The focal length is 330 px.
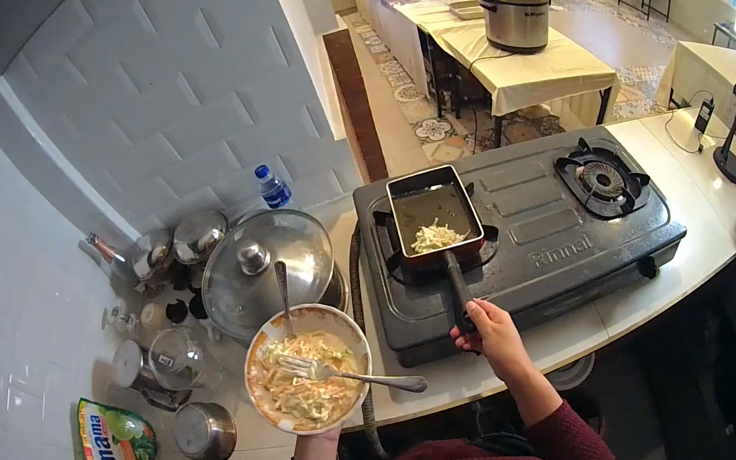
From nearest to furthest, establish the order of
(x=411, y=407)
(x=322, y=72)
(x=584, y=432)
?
(x=584, y=432)
(x=411, y=407)
(x=322, y=72)

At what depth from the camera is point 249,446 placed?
1.871 ft

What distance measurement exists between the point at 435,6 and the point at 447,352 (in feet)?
8.404

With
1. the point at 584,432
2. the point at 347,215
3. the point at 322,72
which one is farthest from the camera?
the point at 322,72

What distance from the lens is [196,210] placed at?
79.2 cm

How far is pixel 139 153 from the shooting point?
2.110ft

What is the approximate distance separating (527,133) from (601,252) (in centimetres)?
192.9

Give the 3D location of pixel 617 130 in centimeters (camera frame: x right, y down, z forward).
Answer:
(75.2, -31.0, 76.5)

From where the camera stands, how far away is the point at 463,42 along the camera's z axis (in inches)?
69.11

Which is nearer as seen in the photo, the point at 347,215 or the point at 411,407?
the point at 411,407

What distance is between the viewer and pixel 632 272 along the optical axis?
52.8cm

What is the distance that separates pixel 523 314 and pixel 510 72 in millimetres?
1353

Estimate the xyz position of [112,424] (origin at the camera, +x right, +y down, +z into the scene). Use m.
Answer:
(-0.607, 0.455, 0.508)

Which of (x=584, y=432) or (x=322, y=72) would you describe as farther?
(x=322, y=72)

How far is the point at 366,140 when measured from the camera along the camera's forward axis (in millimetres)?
1753

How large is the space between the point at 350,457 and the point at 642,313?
706 mm

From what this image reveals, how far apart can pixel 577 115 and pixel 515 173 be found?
1872 mm

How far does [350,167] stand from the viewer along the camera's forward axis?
0.841 metres

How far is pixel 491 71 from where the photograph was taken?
4.908 feet

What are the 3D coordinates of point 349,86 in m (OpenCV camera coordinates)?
(-0.087, -0.692, 1.502)

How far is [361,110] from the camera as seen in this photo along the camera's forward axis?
1621 mm

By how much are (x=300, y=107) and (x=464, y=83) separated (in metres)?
2.043
